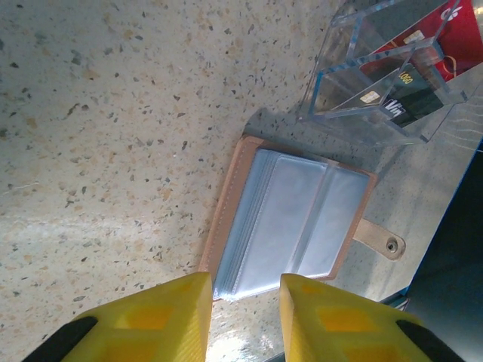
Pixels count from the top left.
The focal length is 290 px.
Do I correct left or right to get aligned with the card holder at (290, 222)? Reply in plain English.

Pretty sure it's right.

How far does the hand have to reach forward to get level with the card holder at (290, 222), in centimeters? Reply in plain English.

Around 9.1 cm forward.

